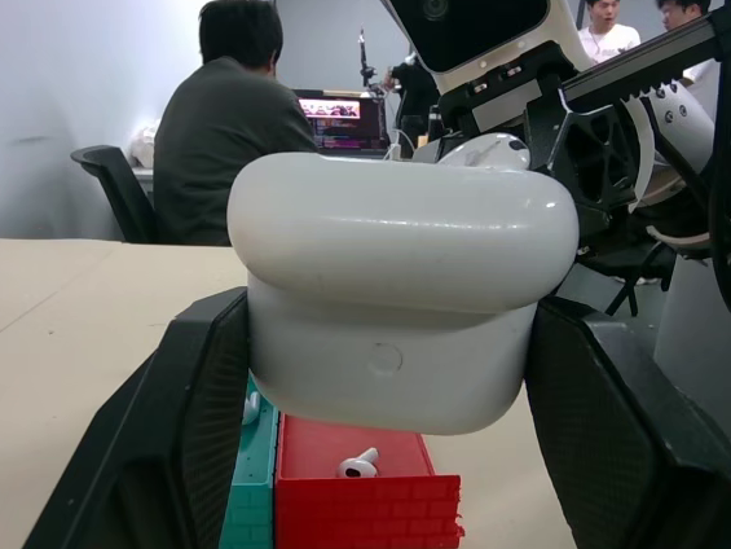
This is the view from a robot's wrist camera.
The spot at pixel (434,403) lies at roughly 3.6 inches from the camera.
As the crow flies, the shallow red tray at (364,484) to the spot at pixel (688,190) is 8.0 inches.
Measured from the camera, the shallow red tray at (364,484) is 8.0 inches away.
The spot at pixel (278,192) appears at a camera distance of 3.1 inches.
Of the spot at pixel (497,304) and the spot at pixel (337,443), the camera is closer to the spot at pixel (497,304).
The spot at pixel (613,395) has a depth from the camera of 2.7 inches.
